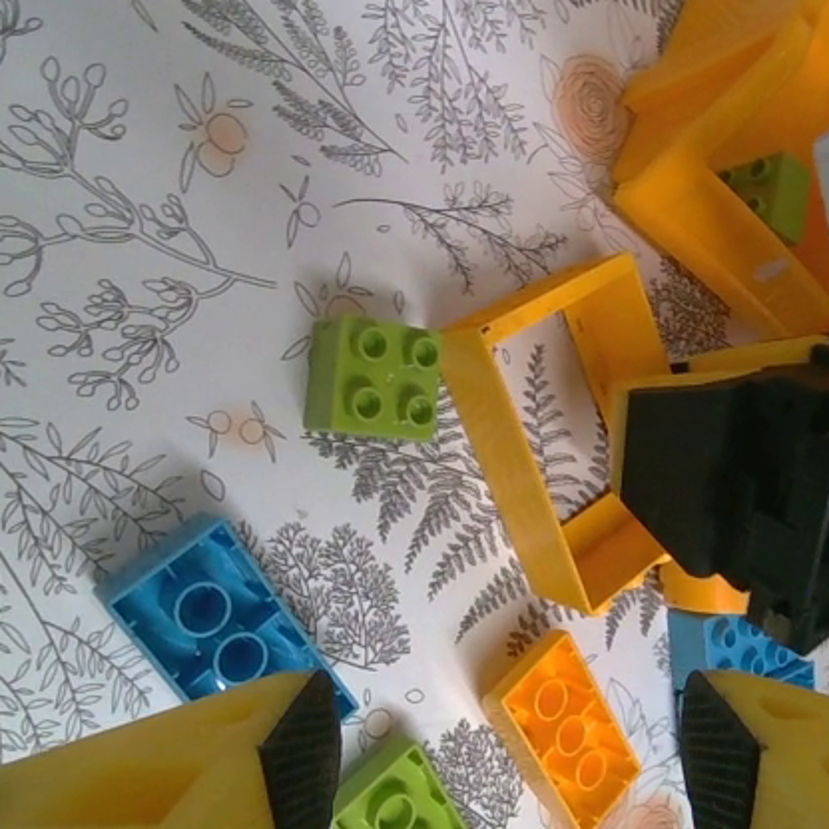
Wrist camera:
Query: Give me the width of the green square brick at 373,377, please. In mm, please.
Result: About 37mm.
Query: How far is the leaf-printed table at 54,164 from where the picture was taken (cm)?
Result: 18.3cm or so.
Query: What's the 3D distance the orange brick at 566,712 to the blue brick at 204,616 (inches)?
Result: Just about 5.0in.
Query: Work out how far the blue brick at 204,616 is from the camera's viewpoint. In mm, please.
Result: About 184mm.
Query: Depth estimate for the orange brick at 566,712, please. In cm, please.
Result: Approximately 25.4cm.
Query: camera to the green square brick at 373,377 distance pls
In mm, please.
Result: Maybe 210mm.
